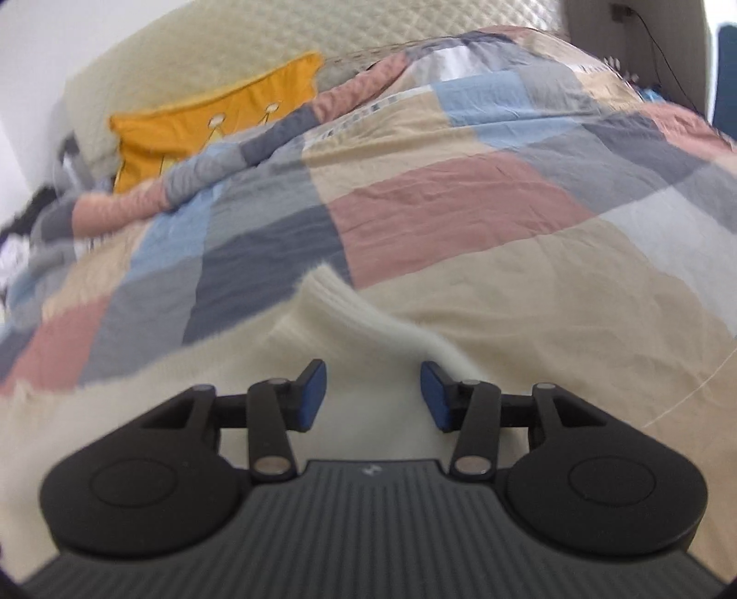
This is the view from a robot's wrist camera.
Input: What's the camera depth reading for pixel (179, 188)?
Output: 56.6 centimeters
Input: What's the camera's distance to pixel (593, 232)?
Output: 27.4 centimeters
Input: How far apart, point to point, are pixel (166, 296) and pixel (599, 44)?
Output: 174.1 centimeters
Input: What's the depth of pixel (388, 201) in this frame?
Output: 38.4 centimeters
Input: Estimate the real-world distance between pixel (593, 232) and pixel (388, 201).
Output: 22.5 centimeters
